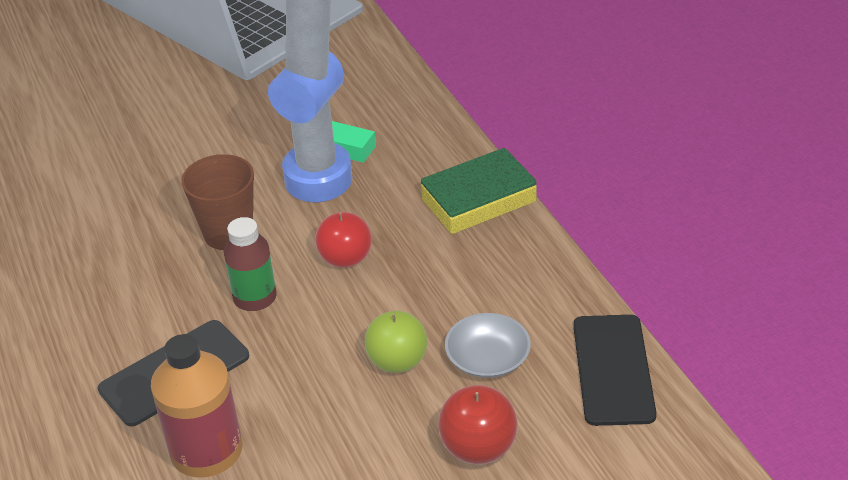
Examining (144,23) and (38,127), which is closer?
(38,127)

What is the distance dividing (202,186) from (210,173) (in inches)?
0.67

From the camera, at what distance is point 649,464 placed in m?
1.23

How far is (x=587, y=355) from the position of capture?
1326mm

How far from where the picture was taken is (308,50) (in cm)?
140.2

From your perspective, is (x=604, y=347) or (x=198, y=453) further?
(x=604, y=347)

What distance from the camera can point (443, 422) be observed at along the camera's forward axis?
47.93 inches

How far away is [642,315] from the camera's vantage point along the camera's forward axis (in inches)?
88.66

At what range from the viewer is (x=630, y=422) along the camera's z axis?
4.151 ft

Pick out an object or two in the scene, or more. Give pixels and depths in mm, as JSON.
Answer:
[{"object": "phone", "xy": [613, 370], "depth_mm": 1310}, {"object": "sponge", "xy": [478, 190], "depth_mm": 1487}]

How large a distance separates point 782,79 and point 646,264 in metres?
0.64

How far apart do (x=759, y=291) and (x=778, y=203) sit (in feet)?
0.79

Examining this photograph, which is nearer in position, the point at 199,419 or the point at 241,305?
the point at 199,419

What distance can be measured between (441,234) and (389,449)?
0.31 m

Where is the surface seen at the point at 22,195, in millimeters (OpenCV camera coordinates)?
(-473, -52, 1565)

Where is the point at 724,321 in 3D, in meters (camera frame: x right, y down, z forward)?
(0.505, 0.137, 2.233)

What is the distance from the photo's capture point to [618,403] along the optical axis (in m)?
1.28

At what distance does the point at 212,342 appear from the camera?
1.36m
